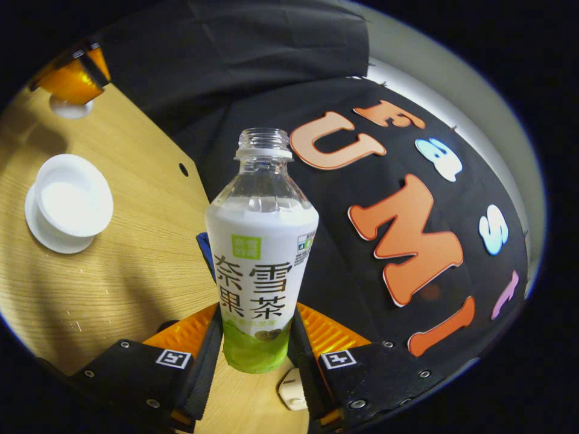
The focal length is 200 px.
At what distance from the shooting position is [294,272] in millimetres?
91

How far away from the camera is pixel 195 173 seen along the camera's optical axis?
2.249ft

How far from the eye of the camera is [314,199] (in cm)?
59.2

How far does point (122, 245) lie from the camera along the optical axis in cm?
20.0

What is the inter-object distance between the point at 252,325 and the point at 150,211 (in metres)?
0.34

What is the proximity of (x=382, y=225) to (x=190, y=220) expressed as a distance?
53.9 cm

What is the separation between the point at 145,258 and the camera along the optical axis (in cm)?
23.5

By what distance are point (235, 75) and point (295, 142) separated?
1.578 feet

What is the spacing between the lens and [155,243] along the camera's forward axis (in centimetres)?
28.2

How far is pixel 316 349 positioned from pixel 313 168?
626 mm

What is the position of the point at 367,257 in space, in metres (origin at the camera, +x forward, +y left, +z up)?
(0.499, -0.221, -0.124)

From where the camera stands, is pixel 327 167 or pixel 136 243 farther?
pixel 327 167

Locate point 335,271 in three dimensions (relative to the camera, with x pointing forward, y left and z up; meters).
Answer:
(0.501, -0.130, -0.165)

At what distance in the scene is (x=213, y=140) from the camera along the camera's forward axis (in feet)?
2.48

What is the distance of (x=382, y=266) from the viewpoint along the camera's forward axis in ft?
1.58

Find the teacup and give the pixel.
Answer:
(73, 202)

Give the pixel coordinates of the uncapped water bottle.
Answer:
[260,241]

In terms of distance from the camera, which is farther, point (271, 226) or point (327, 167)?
point (327, 167)

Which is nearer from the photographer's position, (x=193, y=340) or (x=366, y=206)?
(x=193, y=340)
